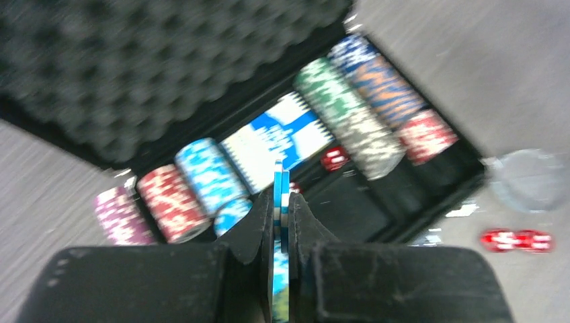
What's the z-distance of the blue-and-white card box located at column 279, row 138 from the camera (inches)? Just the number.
11.5

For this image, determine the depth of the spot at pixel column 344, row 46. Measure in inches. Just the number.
11.5

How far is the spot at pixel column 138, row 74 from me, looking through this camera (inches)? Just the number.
9.1

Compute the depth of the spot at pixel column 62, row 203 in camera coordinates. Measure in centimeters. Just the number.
32.2

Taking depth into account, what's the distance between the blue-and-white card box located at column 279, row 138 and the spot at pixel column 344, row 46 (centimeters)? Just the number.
11.4

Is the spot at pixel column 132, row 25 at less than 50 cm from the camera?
Yes

